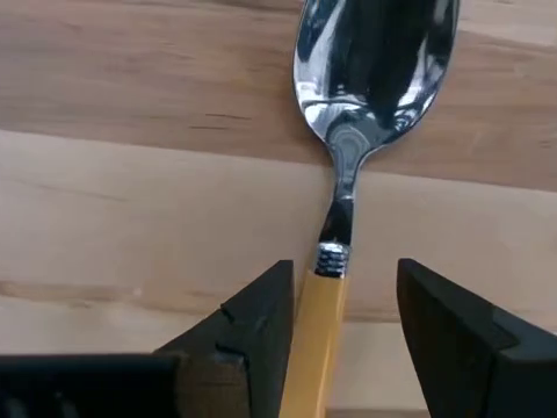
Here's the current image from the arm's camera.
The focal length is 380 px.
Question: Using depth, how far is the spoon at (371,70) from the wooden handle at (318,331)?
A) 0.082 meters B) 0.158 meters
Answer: A

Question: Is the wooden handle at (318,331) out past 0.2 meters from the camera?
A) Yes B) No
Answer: B

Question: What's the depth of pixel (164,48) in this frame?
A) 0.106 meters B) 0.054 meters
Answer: A

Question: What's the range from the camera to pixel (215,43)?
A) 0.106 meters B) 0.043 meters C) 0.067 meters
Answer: A

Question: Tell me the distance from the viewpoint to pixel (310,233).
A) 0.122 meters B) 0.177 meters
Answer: A

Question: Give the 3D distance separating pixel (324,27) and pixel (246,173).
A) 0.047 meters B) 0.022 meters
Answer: A

